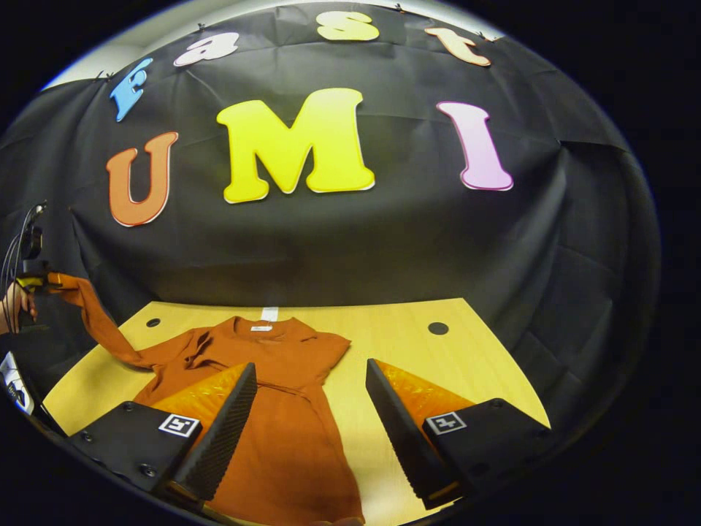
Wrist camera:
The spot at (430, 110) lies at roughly 44.0 cm from the camera.
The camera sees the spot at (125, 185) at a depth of 42.3 cm.
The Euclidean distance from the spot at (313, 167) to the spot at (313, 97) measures 21.1 cm.
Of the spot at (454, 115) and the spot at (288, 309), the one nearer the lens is the spot at (454, 115).
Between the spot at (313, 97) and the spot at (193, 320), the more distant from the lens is the spot at (193, 320).
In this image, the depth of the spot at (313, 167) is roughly 48.2 cm.
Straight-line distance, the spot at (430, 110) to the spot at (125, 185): 90.1 cm.
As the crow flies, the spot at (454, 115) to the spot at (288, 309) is 78.5 cm.
